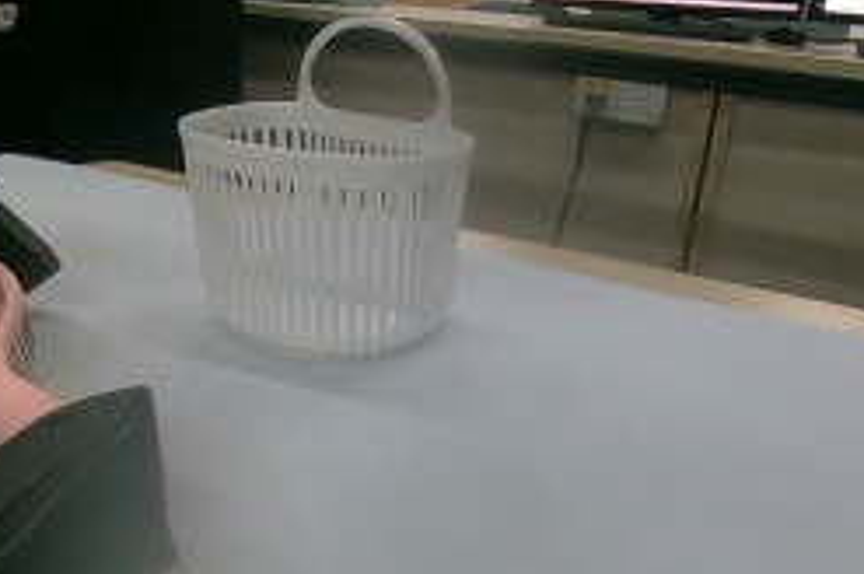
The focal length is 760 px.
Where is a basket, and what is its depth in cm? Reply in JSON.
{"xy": [327, 187], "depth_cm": 31.0}
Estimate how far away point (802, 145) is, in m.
1.374
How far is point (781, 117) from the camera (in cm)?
137.0
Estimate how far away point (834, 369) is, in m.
0.374
